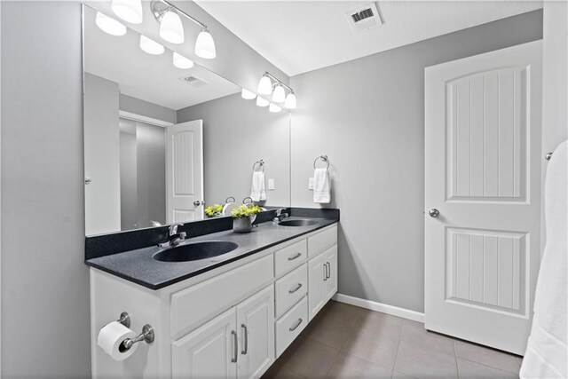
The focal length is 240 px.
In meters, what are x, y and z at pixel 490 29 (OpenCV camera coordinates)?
(1.48, -1.15, 1.74)

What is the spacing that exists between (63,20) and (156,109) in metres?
0.51

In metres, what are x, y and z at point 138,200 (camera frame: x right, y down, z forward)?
(-0.79, 0.06, 1.33)

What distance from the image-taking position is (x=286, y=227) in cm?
196

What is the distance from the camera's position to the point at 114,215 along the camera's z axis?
119 cm

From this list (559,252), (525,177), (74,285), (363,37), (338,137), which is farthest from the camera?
(338,137)

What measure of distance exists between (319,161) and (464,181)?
46.5 inches

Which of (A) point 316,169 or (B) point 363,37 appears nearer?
(B) point 363,37

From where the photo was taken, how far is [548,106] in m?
0.85

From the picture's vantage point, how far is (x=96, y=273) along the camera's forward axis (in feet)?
3.46

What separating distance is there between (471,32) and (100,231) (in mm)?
2707

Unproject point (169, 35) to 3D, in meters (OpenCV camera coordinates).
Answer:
(-0.62, -0.84, 1.33)

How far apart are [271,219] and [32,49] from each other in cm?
185

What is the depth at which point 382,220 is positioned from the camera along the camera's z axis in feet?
7.00

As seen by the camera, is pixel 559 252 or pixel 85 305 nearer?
pixel 559 252

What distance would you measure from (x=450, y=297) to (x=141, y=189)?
2.22 meters

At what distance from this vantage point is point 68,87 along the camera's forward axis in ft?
3.37

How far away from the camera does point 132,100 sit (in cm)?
131

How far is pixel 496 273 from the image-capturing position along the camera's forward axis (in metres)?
1.65

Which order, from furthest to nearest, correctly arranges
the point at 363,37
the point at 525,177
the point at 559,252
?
1. the point at 363,37
2. the point at 525,177
3. the point at 559,252

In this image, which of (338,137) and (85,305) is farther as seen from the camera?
(338,137)

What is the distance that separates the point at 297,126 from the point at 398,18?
1.18m

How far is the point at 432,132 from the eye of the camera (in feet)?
6.00
